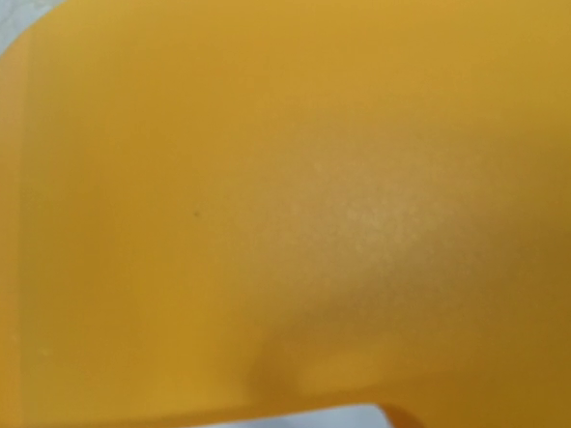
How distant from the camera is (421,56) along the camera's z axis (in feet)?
0.378

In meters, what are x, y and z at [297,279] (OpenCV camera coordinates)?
(0.003, 0.016, 0.120)

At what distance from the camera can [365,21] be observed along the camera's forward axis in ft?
0.409

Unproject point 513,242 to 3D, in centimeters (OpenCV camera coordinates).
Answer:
(4.9, 0.6, 9.9)

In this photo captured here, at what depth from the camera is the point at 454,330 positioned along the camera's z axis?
0.333ft

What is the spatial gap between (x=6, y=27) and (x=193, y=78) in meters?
0.140

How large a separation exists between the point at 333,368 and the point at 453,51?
0.080 m

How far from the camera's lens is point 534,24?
103 mm

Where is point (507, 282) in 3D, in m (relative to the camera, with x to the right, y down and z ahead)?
(0.047, 0.014, 0.098)

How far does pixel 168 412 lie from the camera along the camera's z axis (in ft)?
0.427

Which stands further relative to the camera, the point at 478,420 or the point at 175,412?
the point at 175,412

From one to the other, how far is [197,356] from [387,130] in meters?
0.077

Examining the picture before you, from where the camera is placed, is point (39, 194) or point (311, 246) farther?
point (39, 194)

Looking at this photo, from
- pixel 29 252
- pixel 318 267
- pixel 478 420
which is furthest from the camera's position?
pixel 29 252

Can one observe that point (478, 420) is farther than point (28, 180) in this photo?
No

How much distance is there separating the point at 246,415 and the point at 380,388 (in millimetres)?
36

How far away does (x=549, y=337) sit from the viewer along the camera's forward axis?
0.305 ft

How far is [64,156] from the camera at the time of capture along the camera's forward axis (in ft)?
0.557

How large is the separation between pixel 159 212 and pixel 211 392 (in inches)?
2.14

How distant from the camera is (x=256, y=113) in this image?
13.4 cm

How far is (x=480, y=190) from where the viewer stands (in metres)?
0.104

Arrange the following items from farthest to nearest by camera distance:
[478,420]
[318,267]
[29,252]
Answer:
[29,252], [318,267], [478,420]
